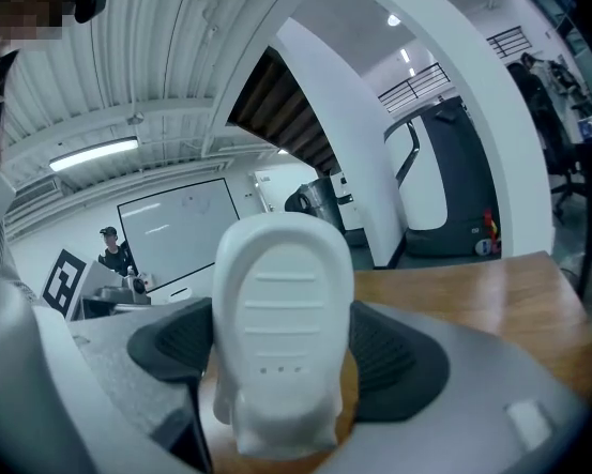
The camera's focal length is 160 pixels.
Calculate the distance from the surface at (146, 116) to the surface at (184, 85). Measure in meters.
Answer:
0.63
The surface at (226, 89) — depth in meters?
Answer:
1.31
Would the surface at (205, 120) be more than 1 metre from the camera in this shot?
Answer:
yes
